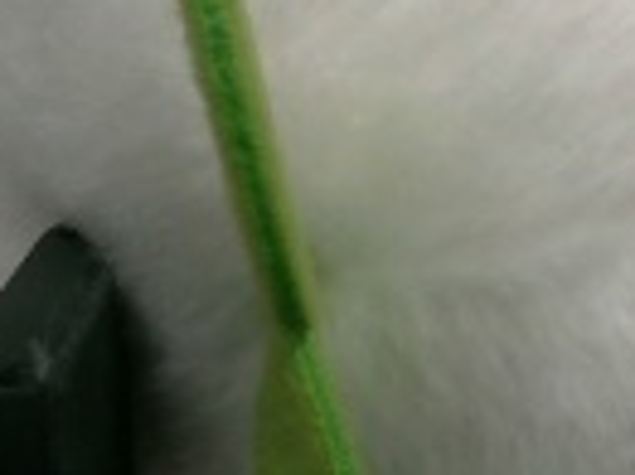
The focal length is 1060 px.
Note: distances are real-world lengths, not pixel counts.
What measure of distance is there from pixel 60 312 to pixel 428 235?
0.094 feet

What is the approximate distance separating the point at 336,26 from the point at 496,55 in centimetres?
1.2

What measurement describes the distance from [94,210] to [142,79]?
1.3 centimetres

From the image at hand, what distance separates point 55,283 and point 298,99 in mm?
25

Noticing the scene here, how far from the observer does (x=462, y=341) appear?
0.080 meters

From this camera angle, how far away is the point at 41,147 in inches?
3.61

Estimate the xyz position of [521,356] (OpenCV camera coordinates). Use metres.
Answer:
(0.015, 0.009, 0.080)

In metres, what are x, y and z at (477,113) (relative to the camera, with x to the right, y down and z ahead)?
(0.012, -0.009, 0.076)

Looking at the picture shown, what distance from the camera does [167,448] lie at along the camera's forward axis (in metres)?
0.093

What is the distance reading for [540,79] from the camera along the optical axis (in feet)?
0.248

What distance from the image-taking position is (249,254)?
80mm

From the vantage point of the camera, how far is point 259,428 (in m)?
0.086

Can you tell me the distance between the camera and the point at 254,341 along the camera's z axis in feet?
0.282

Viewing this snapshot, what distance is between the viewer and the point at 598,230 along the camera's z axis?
0.079 m

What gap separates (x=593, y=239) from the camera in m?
0.079

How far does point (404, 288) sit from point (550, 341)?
1.2cm

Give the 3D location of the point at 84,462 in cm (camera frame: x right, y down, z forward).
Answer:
(-1.7, 1.7, 8.0)

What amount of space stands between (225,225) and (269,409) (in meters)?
0.015
